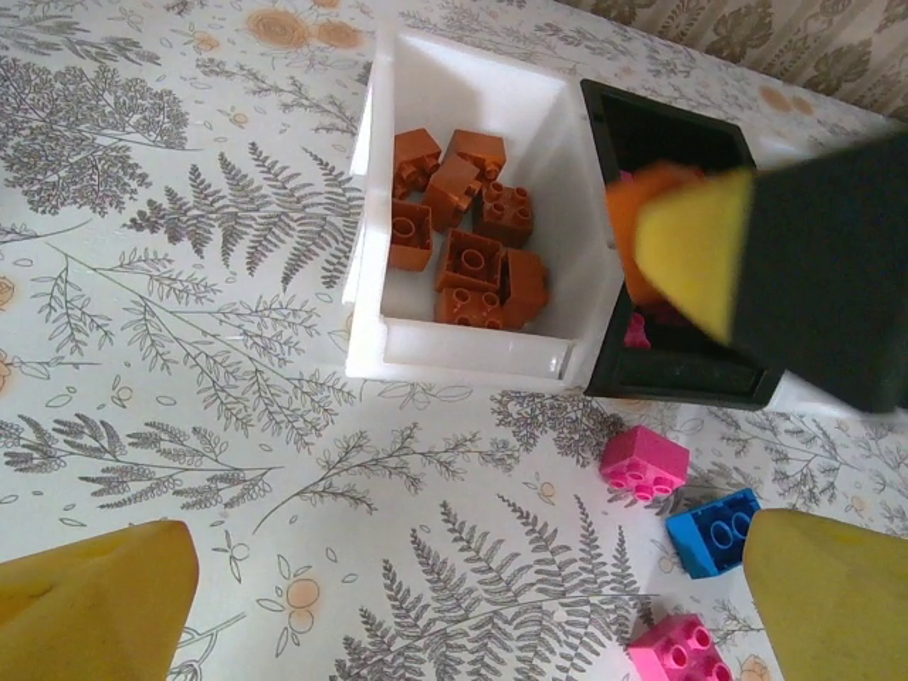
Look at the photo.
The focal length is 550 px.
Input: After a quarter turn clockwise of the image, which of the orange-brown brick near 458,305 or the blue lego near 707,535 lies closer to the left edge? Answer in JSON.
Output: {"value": "the blue lego"}
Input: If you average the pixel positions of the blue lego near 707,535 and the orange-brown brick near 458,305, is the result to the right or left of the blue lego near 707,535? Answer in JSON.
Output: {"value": "left"}
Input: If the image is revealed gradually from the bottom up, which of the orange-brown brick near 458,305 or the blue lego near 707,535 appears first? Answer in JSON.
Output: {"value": "the blue lego"}
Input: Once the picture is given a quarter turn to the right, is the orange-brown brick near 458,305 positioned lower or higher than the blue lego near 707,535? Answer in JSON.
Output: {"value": "higher"}
